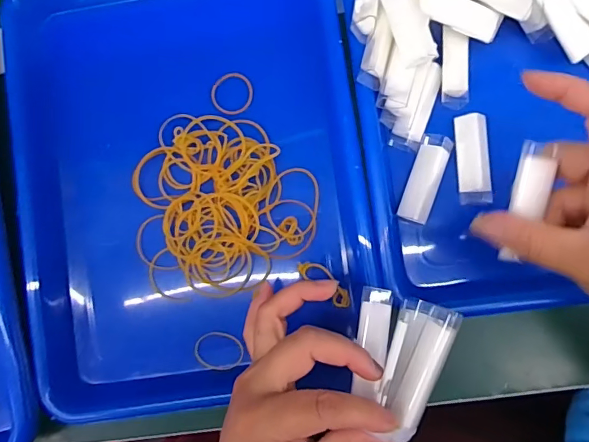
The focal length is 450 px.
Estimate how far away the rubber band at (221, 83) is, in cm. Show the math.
Edges: (210, 94), (253, 94)
Actual size ≈ 3.4 cm
Apparent size = 253 − 210 = 43 px
Depth = focal length × actual size ÷ apparent size = 450 × 3.4 ÷ 43 = 35.6 cm
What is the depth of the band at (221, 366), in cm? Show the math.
Edges: (193, 350), (244, 350)
Actual size ≈ 3.7 cm
Apparent size = 244 − 193 = 51 px
Depth = focal length × actual size ÷ apparent size = 450 × 3.7 ÷ 51 = 32.6 cm
